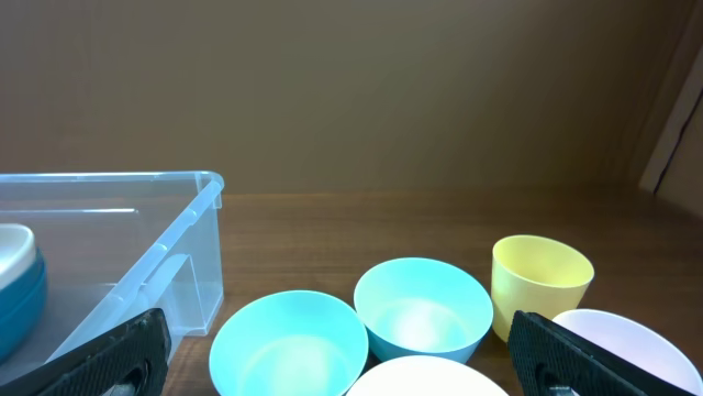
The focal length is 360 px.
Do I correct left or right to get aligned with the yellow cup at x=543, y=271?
right

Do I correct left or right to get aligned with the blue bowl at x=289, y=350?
left

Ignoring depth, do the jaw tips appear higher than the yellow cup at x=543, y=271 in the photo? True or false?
false

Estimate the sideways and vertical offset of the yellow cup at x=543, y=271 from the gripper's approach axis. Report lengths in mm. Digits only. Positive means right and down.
184, 133

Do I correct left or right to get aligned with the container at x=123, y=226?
left

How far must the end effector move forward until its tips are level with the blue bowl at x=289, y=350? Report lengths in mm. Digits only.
160

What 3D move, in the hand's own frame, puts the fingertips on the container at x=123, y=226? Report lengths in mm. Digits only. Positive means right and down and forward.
-228, 104, 238

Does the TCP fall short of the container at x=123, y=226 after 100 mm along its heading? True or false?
true

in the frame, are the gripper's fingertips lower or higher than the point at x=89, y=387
higher

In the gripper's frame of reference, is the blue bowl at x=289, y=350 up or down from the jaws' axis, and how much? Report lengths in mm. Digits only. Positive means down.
185

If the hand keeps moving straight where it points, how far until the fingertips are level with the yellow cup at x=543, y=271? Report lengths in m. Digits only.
0.207

